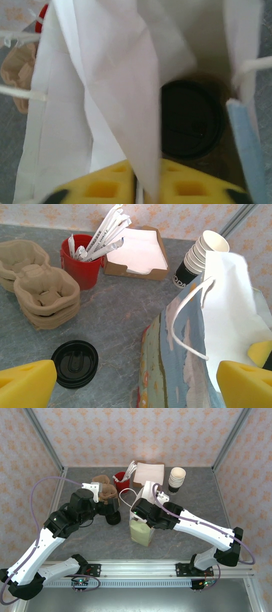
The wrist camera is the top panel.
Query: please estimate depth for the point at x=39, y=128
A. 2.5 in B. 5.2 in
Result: B
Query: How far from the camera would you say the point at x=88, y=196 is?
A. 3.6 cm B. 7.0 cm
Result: B
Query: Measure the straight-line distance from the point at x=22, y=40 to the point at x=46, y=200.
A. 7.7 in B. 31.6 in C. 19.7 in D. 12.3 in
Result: D
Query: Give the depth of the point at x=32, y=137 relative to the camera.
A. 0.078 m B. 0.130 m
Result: B
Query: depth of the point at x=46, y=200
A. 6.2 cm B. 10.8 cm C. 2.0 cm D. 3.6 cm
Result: A
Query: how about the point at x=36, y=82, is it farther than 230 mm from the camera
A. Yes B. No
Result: B
